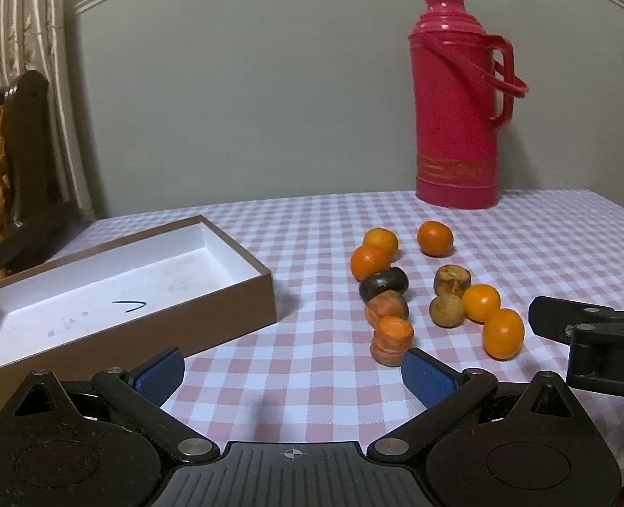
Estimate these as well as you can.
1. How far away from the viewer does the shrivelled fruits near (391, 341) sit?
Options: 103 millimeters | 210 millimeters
210 millimeters
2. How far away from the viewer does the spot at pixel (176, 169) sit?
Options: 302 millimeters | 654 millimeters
654 millimeters
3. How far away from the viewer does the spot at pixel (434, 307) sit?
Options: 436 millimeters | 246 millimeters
246 millimeters
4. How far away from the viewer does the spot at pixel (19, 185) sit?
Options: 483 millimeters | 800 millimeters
483 millimeters
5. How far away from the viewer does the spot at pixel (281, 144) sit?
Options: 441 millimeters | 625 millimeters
625 millimeters
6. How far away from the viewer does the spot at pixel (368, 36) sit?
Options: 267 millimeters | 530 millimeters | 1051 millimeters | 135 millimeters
530 millimeters
